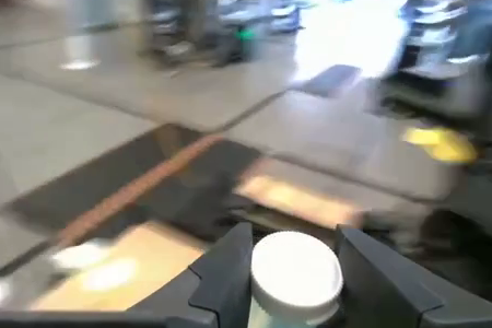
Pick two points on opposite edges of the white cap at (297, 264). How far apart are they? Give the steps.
True span ≈ 2.4 cm
Endpoints: (287, 318), (304, 234)
Span in the image = √((304 − 287)² + (318 − 234)²) = 86 px
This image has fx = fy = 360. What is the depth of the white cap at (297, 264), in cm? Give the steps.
Distance from the camera = focal length × true span / span in the image = 360 × 2.4 / 86 = 10.0 cm
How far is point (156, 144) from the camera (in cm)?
257.8
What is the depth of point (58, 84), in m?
3.413
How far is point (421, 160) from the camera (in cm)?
268.3
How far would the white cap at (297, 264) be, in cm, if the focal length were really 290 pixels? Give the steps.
Distance from the camera = focal length × true span / span in the image = 290 × 2.4 / 86 = 8.1 cm
